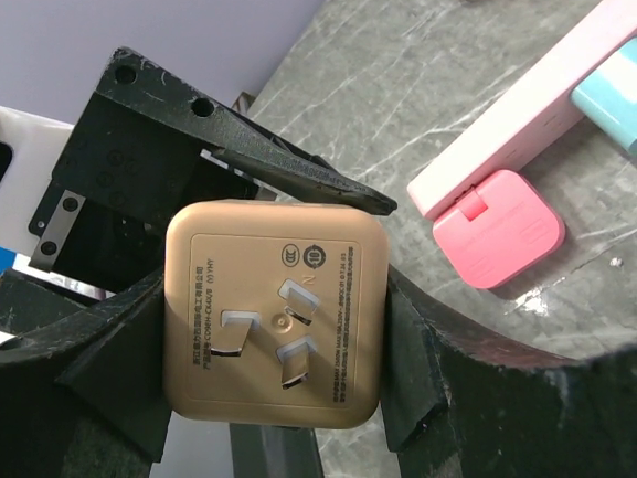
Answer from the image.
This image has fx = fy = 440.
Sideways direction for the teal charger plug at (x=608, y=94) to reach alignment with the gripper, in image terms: left.
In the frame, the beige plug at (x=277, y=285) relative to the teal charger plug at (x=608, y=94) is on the left.
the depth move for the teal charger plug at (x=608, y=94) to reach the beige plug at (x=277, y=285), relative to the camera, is closer
